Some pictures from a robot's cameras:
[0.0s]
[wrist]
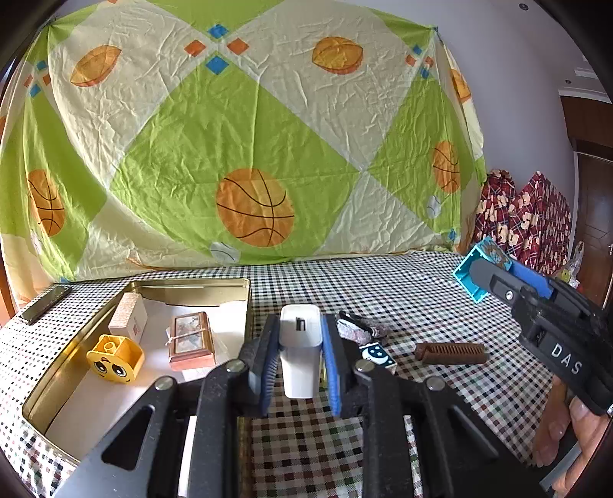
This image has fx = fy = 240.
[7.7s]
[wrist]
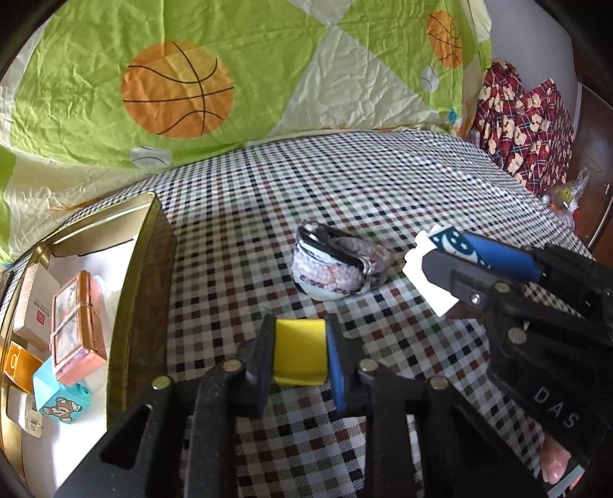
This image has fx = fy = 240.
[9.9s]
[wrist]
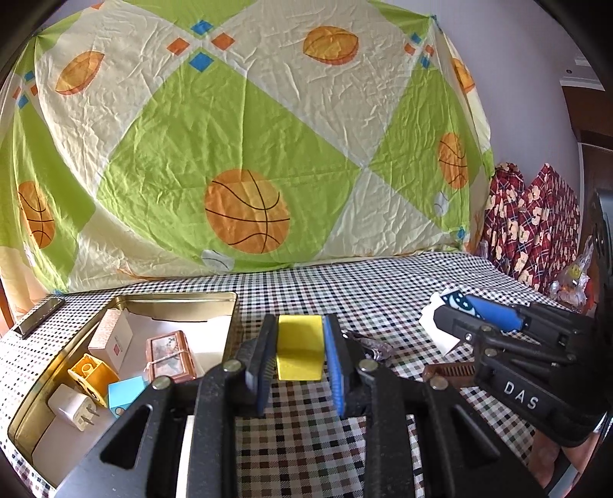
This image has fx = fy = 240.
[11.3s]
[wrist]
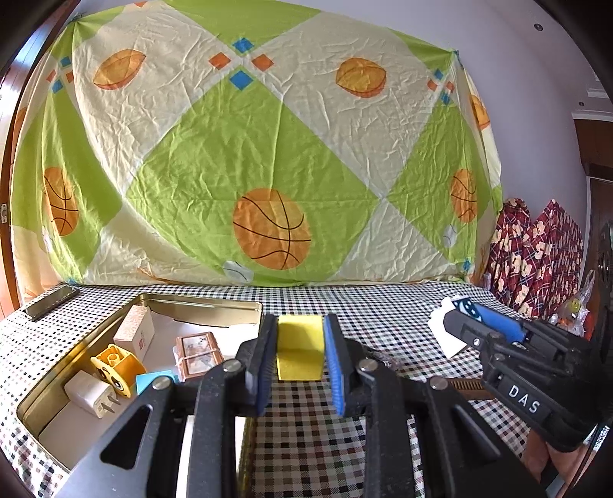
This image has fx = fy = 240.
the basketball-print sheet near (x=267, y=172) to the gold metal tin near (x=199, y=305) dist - 26.5 cm
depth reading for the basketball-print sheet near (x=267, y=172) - 41.6 cm
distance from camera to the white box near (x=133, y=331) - 20.9 cm
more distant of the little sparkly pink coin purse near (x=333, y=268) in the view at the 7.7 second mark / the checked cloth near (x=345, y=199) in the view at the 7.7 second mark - the checked cloth
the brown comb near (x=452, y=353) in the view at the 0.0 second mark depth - 21.8 cm
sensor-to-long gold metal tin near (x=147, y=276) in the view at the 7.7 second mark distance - 12.8 cm
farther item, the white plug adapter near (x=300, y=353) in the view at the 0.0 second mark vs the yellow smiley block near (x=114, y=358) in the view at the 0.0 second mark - the yellow smiley block
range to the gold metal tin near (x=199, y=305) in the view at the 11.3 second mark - 31.6 cm
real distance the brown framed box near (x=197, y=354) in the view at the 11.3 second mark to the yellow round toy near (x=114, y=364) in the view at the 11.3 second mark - 9.0 cm
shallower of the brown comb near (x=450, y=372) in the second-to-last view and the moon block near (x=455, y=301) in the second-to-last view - the moon block
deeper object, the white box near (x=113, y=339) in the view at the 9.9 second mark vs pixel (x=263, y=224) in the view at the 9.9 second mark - pixel (x=263, y=224) in the view at the 9.9 second mark
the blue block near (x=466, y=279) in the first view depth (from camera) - 14.1 cm
